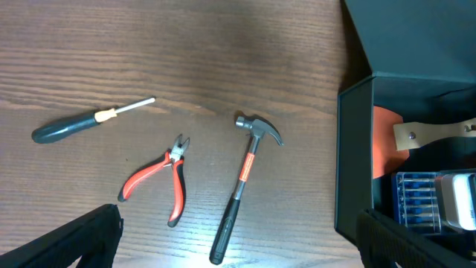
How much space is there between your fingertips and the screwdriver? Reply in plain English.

I'd put it at 11.6 in.

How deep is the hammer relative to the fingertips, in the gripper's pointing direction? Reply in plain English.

I'd say 8.3 in.

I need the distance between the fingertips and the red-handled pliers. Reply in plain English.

Looks like 8.7 in.

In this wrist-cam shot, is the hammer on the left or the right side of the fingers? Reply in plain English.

I'm going with right.

